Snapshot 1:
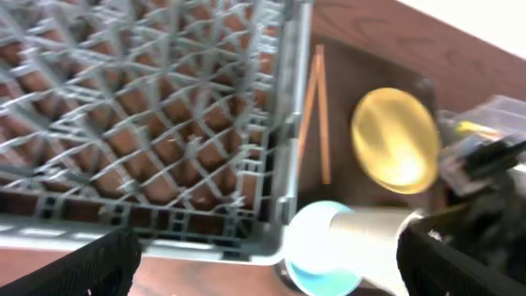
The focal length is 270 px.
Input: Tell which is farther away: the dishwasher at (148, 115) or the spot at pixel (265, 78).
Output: spot at pixel (265, 78)
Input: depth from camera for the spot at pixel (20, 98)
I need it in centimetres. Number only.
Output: 29
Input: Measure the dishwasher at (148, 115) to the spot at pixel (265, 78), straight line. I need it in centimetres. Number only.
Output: 17
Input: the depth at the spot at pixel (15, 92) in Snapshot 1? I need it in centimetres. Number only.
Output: 29
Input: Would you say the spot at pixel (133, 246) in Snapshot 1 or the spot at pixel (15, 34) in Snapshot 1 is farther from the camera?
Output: spot at pixel (15, 34) in Snapshot 1
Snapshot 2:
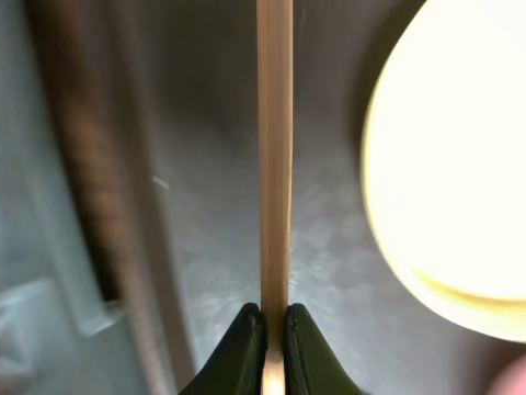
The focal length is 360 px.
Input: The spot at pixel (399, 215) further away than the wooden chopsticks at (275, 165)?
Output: Yes.
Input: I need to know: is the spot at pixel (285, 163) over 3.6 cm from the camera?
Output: Yes.
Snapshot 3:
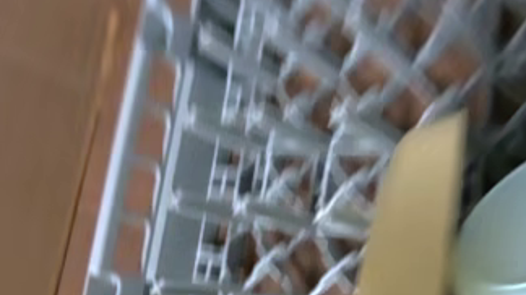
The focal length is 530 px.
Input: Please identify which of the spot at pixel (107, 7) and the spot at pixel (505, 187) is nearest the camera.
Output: spot at pixel (505, 187)
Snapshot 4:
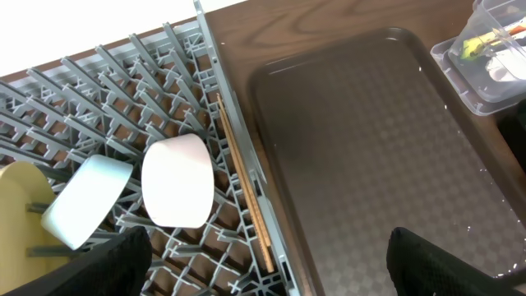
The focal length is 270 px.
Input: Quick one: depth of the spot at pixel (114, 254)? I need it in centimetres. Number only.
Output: 8
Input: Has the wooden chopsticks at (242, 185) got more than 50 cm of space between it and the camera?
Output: No.
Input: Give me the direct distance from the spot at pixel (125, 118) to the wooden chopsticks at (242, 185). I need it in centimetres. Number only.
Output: 21
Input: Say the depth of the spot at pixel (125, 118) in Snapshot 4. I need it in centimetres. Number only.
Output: 41
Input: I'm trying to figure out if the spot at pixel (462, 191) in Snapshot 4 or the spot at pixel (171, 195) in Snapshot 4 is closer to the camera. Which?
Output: spot at pixel (171, 195) in Snapshot 4
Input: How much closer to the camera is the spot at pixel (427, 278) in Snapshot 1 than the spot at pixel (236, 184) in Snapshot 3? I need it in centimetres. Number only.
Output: 32
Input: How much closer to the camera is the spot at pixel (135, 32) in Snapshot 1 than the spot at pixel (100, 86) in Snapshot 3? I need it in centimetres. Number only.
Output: 22
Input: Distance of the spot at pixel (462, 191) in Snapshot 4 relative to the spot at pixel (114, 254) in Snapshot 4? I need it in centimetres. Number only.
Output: 43
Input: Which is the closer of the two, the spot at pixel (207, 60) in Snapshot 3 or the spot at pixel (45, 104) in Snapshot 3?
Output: spot at pixel (207, 60) in Snapshot 3
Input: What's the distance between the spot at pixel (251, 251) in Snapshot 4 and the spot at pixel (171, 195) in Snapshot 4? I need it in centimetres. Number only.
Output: 13
